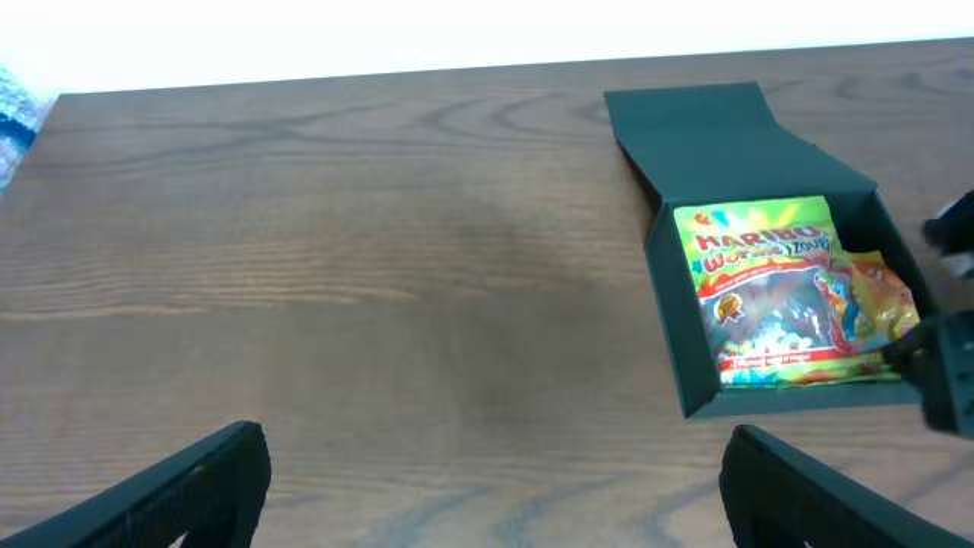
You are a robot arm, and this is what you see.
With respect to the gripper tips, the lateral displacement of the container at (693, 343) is 17.2 centimeters to the right.
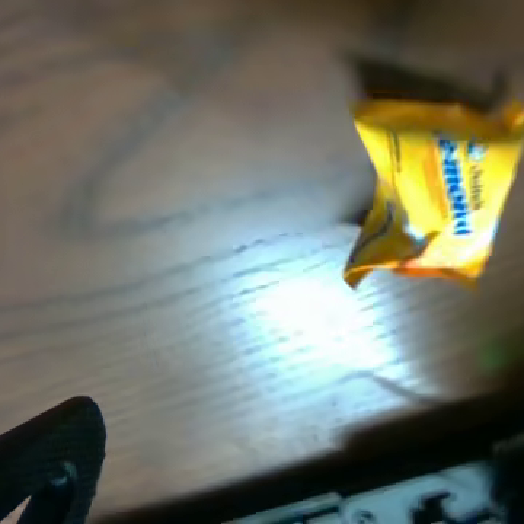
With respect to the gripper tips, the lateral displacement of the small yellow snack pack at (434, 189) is 3.7 centimeters to the right.
